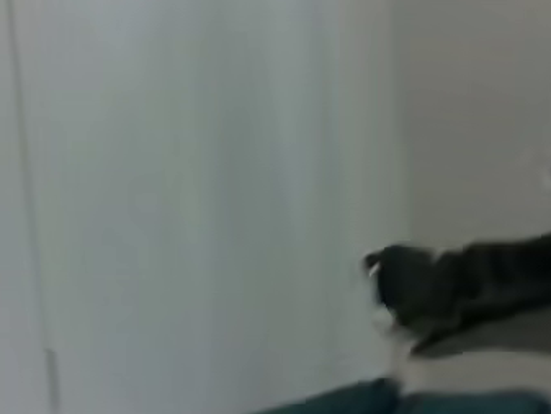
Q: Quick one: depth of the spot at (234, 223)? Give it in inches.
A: About 40.5 in.
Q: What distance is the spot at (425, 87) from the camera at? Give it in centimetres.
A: About 171.0 cm.
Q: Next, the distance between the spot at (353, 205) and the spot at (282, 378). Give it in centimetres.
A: About 37.1 cm.
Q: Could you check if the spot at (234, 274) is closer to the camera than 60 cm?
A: No.
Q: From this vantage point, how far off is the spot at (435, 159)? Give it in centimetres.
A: About 171.3 cm.
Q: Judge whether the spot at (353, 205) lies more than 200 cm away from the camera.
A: No.
